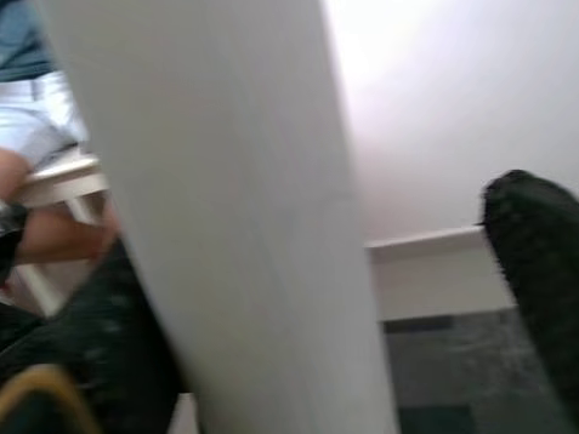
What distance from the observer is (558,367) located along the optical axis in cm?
7.5

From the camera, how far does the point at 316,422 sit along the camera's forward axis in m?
0.077

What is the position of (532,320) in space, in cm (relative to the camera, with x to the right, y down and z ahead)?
(4.1, 1.8, 8.1)

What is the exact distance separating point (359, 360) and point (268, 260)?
0.024m

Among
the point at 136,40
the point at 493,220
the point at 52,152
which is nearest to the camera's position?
the point at 136,40

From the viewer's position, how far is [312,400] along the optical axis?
7.6cm

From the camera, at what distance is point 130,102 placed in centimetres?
6.8

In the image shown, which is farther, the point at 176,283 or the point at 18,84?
the point at 18,84

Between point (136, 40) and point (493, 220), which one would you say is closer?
point (136, 40)

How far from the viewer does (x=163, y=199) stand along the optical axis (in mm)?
71

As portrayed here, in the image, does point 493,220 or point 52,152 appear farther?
point 52,152

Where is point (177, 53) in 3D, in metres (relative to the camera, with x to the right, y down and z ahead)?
(-0.015, -0.021, 0.064)

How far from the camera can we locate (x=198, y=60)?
6.4 cm

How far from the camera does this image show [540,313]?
0.260 feet

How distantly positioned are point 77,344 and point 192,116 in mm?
35

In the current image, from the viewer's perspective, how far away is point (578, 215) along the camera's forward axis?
0.076 m

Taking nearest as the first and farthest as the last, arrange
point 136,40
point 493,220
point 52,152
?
point 136,40, point 493,220, point 52,152

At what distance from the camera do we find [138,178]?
0.071 metres

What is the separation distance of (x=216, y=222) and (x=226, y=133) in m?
0.013

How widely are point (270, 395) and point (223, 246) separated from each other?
2.4 cm

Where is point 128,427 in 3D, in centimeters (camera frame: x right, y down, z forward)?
(-2.3, 3.0, 7.1)

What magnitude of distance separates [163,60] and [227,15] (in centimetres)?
1.0

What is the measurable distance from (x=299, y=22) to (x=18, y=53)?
102.8 cm
